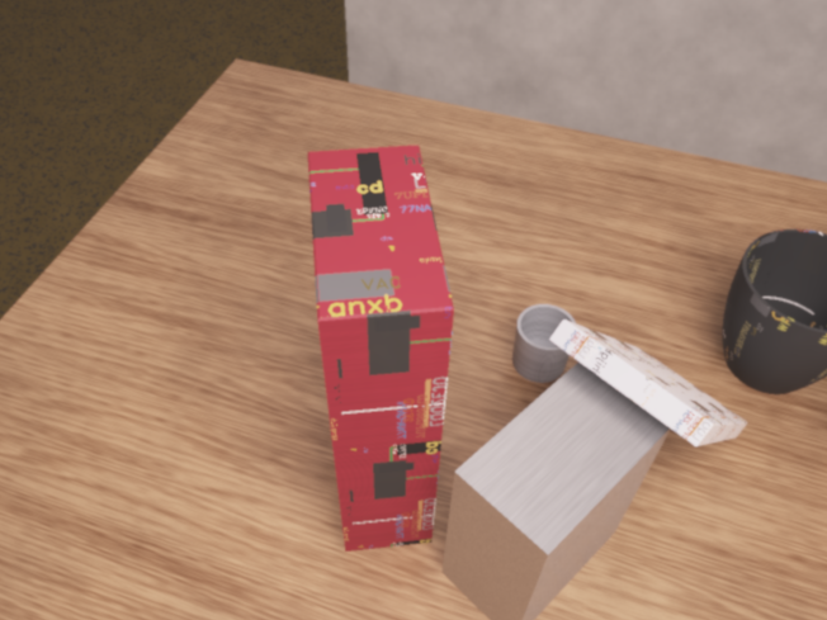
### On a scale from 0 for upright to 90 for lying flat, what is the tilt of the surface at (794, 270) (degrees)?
7

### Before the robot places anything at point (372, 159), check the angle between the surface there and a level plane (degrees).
0

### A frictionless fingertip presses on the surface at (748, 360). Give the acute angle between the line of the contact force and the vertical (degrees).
76

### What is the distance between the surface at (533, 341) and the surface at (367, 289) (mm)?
236

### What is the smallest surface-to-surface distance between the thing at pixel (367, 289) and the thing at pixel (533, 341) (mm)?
67

